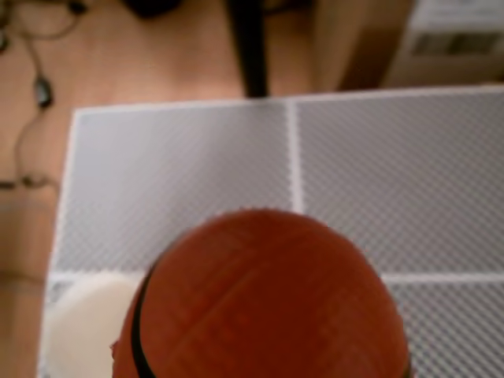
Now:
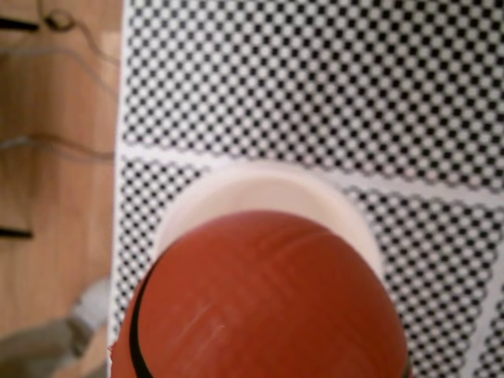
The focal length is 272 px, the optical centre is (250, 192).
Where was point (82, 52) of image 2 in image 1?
[51, 202]
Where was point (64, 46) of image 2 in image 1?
[35, 200]
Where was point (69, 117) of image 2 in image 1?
[33, 258]
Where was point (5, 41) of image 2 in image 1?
out of view
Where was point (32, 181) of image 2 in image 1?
out of view
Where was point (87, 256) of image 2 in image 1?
out of view
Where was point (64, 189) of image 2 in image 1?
[19, 328]
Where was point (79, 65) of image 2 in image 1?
[47, 213]
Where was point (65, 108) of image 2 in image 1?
[30, 250]
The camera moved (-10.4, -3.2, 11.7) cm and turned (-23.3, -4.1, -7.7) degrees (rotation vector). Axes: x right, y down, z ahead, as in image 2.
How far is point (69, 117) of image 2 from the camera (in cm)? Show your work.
Match in image 1: (33, 258)
Lens distortion: small
Without the rotation = (33, 258) rotated by (23.3, 4.1, 7.7) degrees = (63, 118)
Shift in x = 63 - 69 = -6 px, too small to triangulate
Depth ≈ 75.2 cm
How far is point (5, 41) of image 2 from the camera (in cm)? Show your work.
Match in image 1: out of view, so can't triangulate
Depth ≈ 74.8 cm
